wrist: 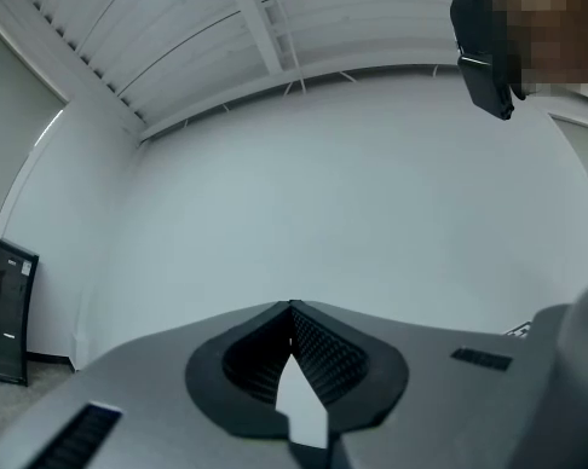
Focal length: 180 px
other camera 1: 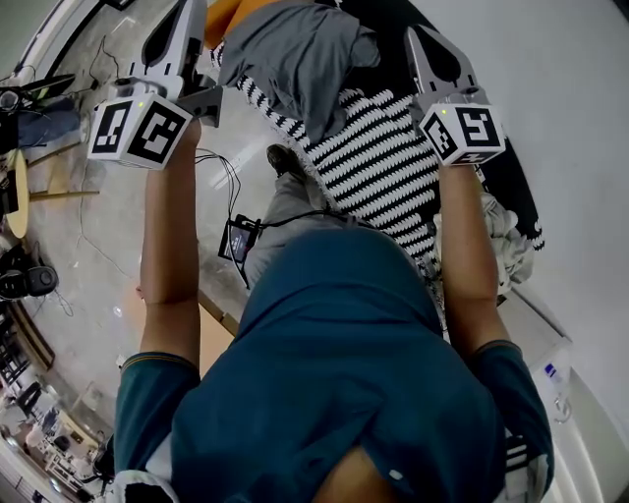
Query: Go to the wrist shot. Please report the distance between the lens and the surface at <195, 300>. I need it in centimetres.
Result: I'd say 89.5 centimeters.
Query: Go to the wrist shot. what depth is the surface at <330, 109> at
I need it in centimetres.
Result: The camera is 93.9 centimeters from the surface at <330, 109>.
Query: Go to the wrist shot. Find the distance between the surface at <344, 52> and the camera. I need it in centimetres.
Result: 85.3 centimeters or so.
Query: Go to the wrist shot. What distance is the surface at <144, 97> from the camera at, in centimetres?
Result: It's roughly 133.9 centimeters from the lens.
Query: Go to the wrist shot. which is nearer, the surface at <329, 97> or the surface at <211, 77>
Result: It looks like the surface at <329, 97> is nearer.
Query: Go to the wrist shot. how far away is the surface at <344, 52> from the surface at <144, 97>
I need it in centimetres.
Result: Best guess: 216.6 centimeters.
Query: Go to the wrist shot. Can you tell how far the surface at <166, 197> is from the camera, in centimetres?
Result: Depth: 122.9 centimeters.
